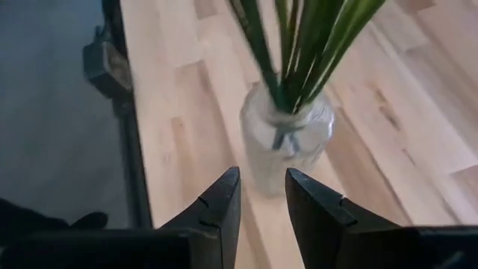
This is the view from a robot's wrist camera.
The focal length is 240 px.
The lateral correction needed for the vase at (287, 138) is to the right.
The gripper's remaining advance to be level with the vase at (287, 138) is 0.023 m.
